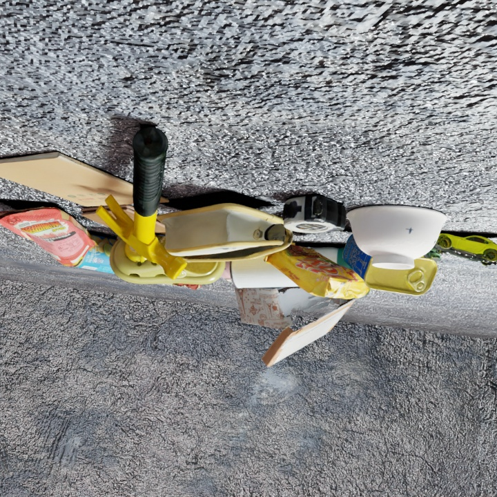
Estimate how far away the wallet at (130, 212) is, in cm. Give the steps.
Edges: (81, 214), (163, 225)
Actual span across the view ≈ 12.7 cm
Span in pixels = √((163 - 81)² + (225 - 214)²) = 83 px
Focal length ≈ 630 px
Distance from the camera = focal length · actual span / span in pixels = 630 · 12.7 / 83 = 96.4 cm
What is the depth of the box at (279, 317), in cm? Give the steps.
Edges: (236, 301), (354, 301)
Actual span across the view ≈ 22.1 cm
Span in pixels = 354 - 236 = 118 px
Distance from the camera = focal length · actual span / span in pixels = 630 · 22.1 / 118 = 118.0 cm
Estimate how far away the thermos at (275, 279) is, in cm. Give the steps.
Edges: (232, 276), (337, 260)
Actual span across the view ≈ 18.2 cm
Span in pixels = √((337 - 232)² + (276 - 260)²) = 106 px
Distance from the camera = focal length · actual span / span in pixels = 630 · 18.2 / 106 = 108.2 cm
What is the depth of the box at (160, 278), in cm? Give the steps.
Edges: (114, 244), (197, 289)
Actual span across the view ≈ 17.3 cm
Span in pixels = √((197 - 114)² + (289 - 244)²) = 94 px
Distance from the camera = focal length · actual span / span in pixels = 630 · 17.3 / 94 = 115.9 cm
